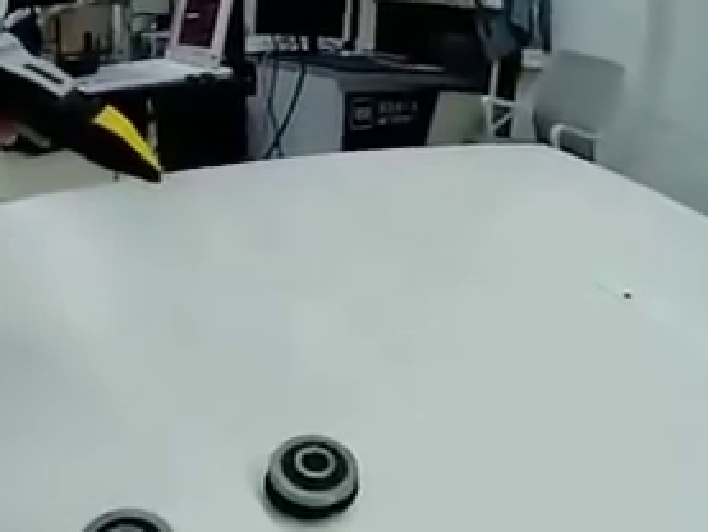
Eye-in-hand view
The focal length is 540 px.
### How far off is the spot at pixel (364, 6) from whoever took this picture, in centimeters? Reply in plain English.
Seen from the camera, the spot at pixel (364, 6) lies at a depth of 366.3 centimeters.

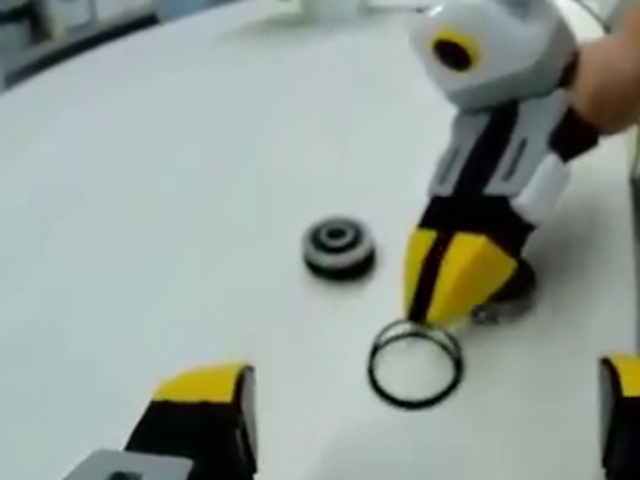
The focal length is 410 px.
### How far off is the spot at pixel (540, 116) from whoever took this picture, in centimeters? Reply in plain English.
Seen from the camera, the spot at pixel (540, 116) lies at a depth of 17.4 centimeters.

